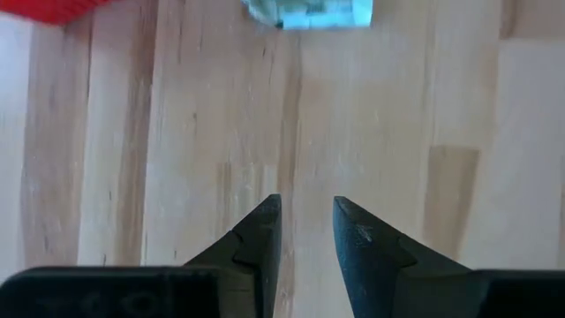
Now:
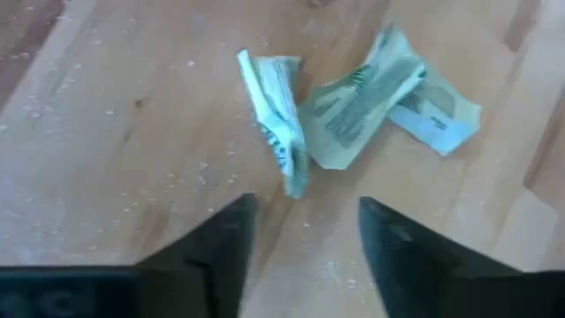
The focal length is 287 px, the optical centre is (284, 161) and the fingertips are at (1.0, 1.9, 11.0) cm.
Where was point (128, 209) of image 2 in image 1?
[209, 168]
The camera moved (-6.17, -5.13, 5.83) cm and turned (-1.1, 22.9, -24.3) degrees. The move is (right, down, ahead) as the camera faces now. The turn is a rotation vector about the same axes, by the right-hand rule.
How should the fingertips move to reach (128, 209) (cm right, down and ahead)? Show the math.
In image 1: (209, 168)
Lens distortion: small
Without the rotation = (209, 168) rotated by (1.1, -22.9, 24.3) degrees = (74, 97)
Parallax in y = 97 - 209 = -112 px
Pixels from centre = 97 - 161 = -64 px
Depth = (focal length * move down - pixels from centre * move ahead) / parallax = (287 * (-5.13) - (-64) * 5.83) / (-112) = (-1472.31 - (-373.12)) / (-112) = -1099.19 / (-112) = 9.8 cm
Right of the camera = (x - centre x) * depth / focal length = (128 - 284) * 9.8 / 287 = -5.3 cm
Down from the camera = (y - centre y) * depth / focal length = (209 - 161) * 9.8 / 287 = 1.6 cm
Offset = (right, down, depth) - fingertips = (-5.3, 1.6, 9.8) - (1.0, 1.9, 11.0) = (-6.3, -0.3, -1.2) cm
Between the fingers? no
